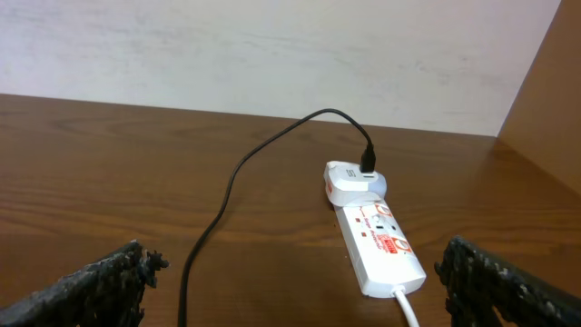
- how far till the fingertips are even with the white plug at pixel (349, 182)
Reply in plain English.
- Along the tool axis, the white plug at pixel (349, 182) sits beyond the tool tip by 23.5 cm.
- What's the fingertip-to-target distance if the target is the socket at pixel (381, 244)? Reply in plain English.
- The socket at pixel (381, 244) lies roughly 23.6 cm from the fingertips.
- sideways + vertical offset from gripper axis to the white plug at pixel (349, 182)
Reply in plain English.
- To center the white plug at pixel (349, 182) on the tool axis, the gripper moves 7.1 cm to the right and 9.4 cm down.
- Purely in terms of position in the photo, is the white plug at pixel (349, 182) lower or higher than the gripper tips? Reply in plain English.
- In the photo, the white plug at pixel (349, 182) appears higher than the gripper tips.
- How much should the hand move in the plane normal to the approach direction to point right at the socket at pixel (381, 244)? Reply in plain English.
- The in-plane displacement from the gripper axis to the socket at pixel (381, 244) amounts to 9.6 cm to the right and 13.2 cm down.
